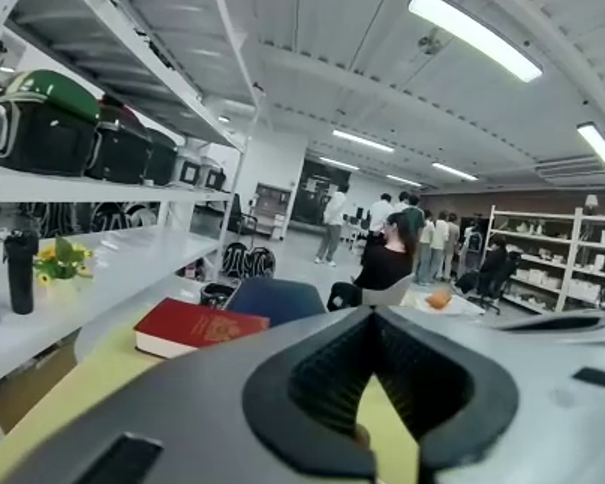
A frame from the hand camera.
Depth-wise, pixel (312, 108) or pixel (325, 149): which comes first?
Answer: pixel (312, 108)
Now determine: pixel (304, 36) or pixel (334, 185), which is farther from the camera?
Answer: pixel (334, 185)
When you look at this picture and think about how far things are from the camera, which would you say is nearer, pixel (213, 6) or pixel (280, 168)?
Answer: pixel (213, 6)
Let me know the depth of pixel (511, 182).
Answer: 340 cm
